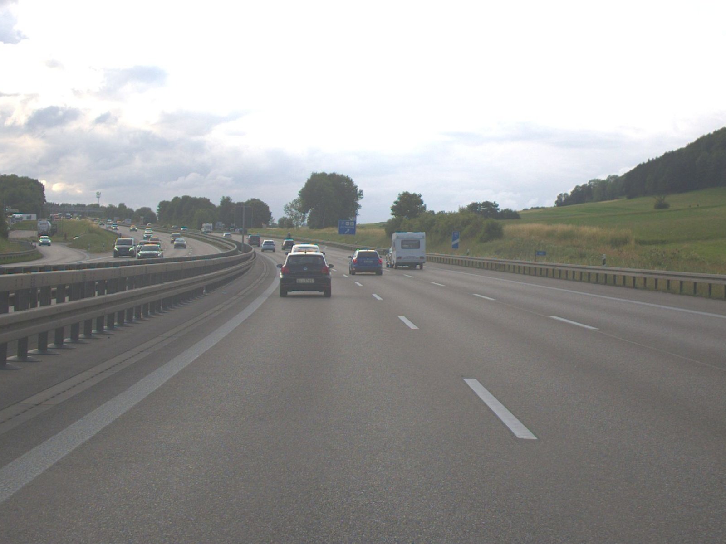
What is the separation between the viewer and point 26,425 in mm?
14118

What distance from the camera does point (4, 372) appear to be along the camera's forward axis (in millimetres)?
18648

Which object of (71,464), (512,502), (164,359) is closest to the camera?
(512,502)

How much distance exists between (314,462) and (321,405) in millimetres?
4451

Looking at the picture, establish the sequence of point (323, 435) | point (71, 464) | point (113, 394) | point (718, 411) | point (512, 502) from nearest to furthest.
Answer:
point (512, 502)
point (71, 464)
point (323, 435)
point (718, 411)
point (113, 394)

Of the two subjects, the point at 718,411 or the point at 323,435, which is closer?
the point at 323,435

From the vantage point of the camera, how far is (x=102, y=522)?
9008 mm

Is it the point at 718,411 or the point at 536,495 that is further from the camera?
the point at 718,411

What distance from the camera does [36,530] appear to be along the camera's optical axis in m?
8.80

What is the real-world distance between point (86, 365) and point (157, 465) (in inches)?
378

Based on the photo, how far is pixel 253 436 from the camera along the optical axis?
1328cm

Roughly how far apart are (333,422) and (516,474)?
11.9 feet

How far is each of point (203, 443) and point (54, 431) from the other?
4.98 ft

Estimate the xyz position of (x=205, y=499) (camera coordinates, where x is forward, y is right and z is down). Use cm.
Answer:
(988, -100, 144)

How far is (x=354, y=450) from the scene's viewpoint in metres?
12.4

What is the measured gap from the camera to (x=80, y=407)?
51.4 ft

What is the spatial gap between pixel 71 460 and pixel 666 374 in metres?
10.7

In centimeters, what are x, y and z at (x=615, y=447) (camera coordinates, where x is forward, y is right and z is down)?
(1270, 206, 142)

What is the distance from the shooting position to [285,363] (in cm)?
2212

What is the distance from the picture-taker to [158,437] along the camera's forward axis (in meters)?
13.2

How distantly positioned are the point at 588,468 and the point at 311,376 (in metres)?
8.81

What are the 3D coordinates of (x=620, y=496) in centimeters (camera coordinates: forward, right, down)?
(1002, 166, 144)

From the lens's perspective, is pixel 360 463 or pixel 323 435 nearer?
pixel 360 463
